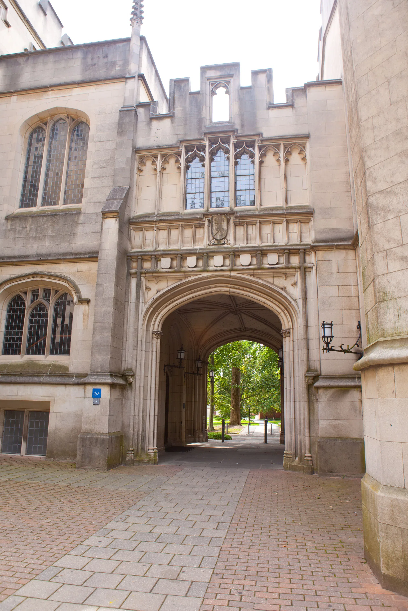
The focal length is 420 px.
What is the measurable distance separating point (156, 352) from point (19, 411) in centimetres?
430

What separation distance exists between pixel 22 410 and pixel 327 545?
937cm

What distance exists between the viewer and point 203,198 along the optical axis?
1234 centimetres

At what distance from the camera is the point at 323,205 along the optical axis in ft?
36.6

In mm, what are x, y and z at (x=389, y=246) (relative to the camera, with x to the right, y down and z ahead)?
(2096, -671, 4699)

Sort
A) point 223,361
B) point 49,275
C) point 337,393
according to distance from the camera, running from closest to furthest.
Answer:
1. point 337,393
2. point 49,275
3. point 223,361

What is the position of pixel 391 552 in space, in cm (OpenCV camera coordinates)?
(182, 240, 403)

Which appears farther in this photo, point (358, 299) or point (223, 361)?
point (223, 361)

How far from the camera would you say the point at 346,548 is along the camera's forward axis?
505 cm

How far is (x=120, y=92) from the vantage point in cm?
1326

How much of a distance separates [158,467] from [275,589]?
6.85 meters

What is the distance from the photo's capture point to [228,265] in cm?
1136

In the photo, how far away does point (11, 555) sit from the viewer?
463 cm

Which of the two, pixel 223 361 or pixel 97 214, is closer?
pixel 97 214

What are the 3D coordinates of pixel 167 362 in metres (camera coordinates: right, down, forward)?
(-1.38, 2.16, 15.63)

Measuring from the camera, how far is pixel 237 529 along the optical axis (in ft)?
18.9

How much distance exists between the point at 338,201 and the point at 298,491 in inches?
287

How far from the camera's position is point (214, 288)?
458 inches

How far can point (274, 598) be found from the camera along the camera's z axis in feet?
12.5

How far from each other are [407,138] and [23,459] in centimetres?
1134

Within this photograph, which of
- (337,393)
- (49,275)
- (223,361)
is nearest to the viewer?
(337,393)

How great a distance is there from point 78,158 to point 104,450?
361 inches
